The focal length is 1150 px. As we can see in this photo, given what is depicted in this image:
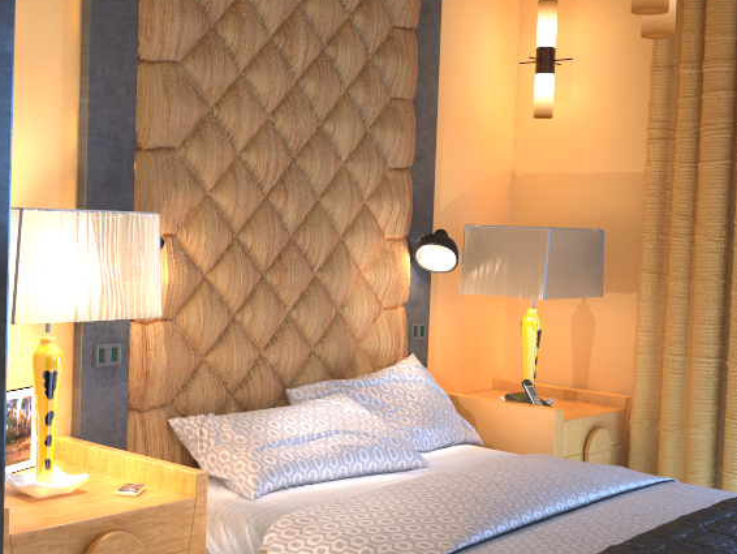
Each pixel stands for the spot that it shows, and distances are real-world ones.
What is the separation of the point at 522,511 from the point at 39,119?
1910 mm

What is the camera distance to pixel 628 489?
3976 millimetres

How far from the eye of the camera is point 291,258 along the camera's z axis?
4.37m

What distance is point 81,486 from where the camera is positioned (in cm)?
329

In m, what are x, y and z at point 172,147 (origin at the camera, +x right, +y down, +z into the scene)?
(-0.67, -0.44, 3.92)

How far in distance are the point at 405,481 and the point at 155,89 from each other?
5.03ft

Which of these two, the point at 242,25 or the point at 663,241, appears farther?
the point at 663,241

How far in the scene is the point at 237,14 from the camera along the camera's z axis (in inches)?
161

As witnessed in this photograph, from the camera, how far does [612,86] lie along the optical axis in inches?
211

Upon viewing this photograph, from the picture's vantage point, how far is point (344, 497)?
3601mm

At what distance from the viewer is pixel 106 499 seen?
3154 mm

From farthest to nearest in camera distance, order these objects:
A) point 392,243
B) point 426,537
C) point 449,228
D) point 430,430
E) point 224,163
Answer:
1. point 449,228
2. point 392,243
3. point 430,430
4. point 224,163
5. point 426,537

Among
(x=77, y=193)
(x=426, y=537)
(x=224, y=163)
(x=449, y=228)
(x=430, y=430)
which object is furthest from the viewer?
(x=449, y=228)

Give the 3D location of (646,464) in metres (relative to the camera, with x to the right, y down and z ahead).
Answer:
(1.19, 0.81, 5.10)

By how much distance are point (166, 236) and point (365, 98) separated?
3.84ft

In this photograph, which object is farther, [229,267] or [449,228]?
[449,228]

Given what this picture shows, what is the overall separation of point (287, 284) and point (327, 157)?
533mm

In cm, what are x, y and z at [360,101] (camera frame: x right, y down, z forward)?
(-4, -71, 465)

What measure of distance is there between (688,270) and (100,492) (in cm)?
277

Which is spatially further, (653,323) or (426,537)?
(653,323)

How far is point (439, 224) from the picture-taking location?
5258 mm

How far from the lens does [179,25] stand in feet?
12.6

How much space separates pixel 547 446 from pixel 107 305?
2307mm
